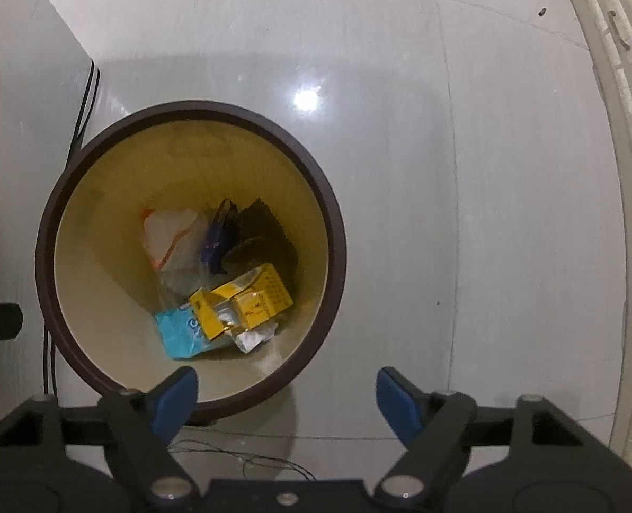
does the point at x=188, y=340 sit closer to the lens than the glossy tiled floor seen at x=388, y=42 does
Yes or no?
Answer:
Yes.
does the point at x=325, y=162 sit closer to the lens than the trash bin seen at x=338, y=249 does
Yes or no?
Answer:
No.
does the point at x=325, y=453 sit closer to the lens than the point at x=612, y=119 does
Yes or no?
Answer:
Yes.
